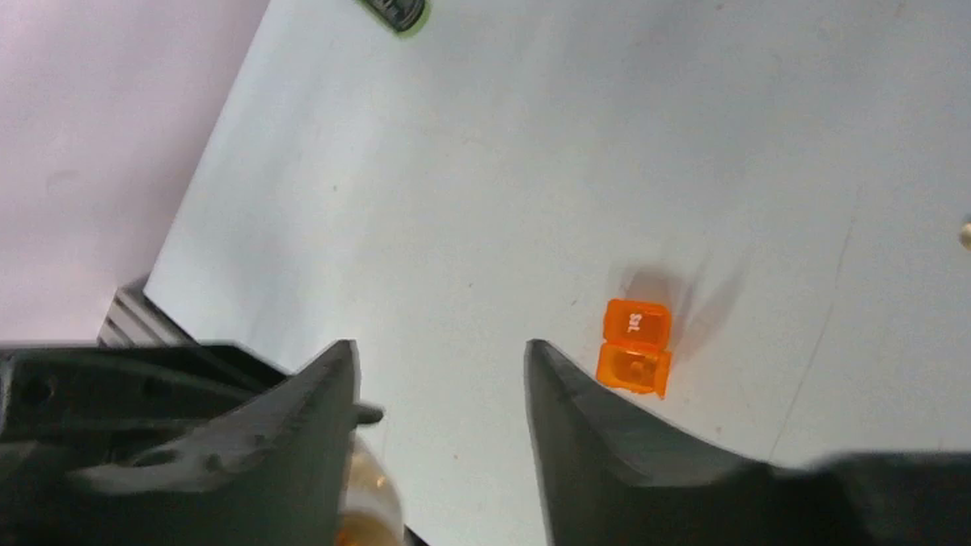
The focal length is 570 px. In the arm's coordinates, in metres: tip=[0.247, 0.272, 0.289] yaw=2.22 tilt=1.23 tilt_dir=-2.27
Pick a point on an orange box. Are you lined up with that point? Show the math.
Orange box: at (635, 321)
Spot straight below the gripper: (669, 410)
Gap right in the image: about -0.010 m
Gap up in the image: about 0.056 m
Image right, in the arm's axes = (cos(yaw), sin(yaw)) = (cos(2.22), sin(2.22)) = (-0.605, 0.797)
Image up, in the arm's axes = (-sin(yaw), cos(yaw)) = (-0.797, -0.605)
Move = gap right * image right + gap up * image up = -0.010 * (-0.605, 0.797) + 0.056 * (-0.797, -0.605) = (-0.039, -0.042) m
New position = tip + move = (0.247, 0.272) + (-0.039, -0.042) = (0.208, 0.230) m
Distance to move = sqrt((-0.039)^2 + (-0.042)^2) = 0.057 m
Lined up (within 0.02 m)? 0.057 >= 0.02, so no
